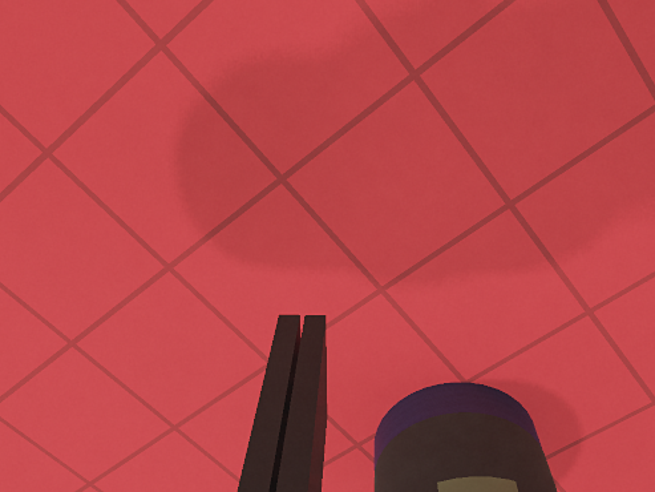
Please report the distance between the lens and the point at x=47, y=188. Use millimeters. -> About 180 mm from the camera.
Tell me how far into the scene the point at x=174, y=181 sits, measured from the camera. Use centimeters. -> 18 cm.
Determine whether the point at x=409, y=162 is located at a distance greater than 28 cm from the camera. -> No.
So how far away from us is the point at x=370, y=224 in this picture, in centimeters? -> Around 18 cm.
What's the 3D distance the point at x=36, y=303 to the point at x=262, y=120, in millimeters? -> Looks like 99 mm.
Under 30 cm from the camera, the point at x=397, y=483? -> Yes.
